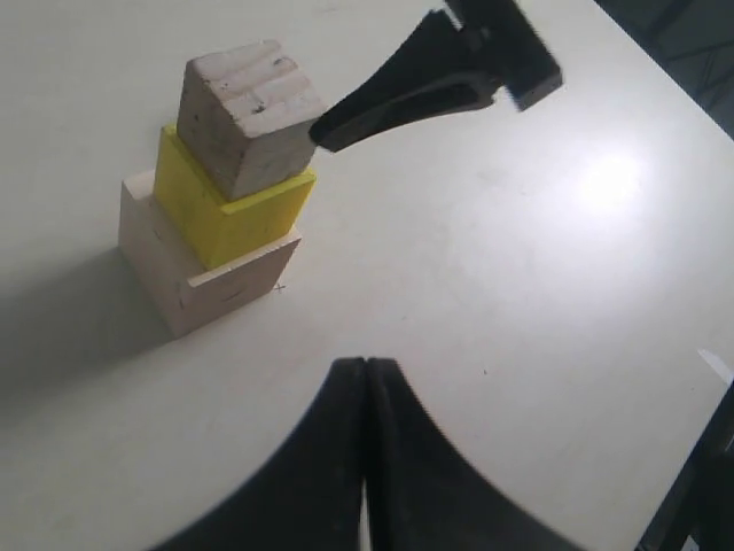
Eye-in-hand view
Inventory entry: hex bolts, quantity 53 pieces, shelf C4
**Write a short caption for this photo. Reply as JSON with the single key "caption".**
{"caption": "Three stacked blocks on a pale table, with a dark gripper close by"}

**Between the point at (195, 98) and the point at (270, 327), what's closest to the camera?**
The point at (195, 98), it seems.

**quick q: the point at (233, 530) farther from cam than the point at (432, 363)?**
no

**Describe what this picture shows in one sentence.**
Three blocks, with a yellow one in the middle, are stacked on a pale, shiny surface while a dark pointed finger reaches in beside the top block.

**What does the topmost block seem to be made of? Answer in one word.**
Wood

**Check the photo: how much farther is the point at (625, 304) than the tower located at (217, 195)? Use cm. No need to be exact.**
The point at (625, 304) is farther by 27 centimetres.

**Please estimate how far the tower located at (217, 195) lies from the point at (444, 77). Use cm. No need to be exact.**
Estimated: 12 centimetres.

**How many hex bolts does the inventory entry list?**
The entry lists 53 hex bolts.

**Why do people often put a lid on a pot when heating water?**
A lid keeps heat in, so the water boils sooner.

